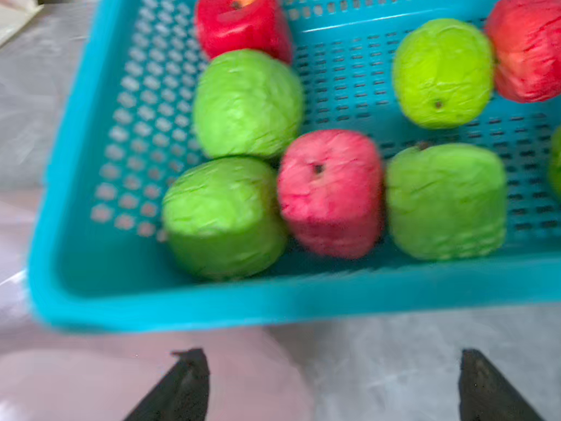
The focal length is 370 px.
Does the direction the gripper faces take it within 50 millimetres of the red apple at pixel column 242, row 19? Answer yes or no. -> no
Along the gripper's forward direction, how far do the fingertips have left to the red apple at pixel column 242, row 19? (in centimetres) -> about 19.9 centimetres
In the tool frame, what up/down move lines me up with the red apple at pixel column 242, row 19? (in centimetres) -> 5.5 centimetres up
